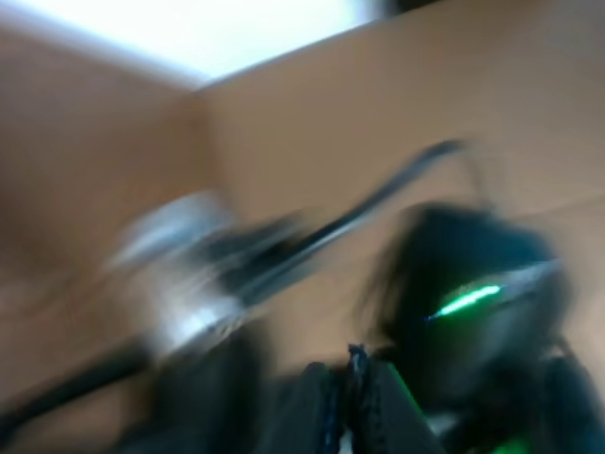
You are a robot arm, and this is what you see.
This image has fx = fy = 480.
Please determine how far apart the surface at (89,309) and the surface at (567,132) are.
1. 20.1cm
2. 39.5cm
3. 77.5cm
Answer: 3
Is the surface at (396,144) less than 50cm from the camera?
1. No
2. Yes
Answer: 1
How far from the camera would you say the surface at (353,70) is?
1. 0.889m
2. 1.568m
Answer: 1
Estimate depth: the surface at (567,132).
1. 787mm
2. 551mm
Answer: 1
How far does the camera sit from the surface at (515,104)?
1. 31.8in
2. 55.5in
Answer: 1
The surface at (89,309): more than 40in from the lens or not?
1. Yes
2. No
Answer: 2
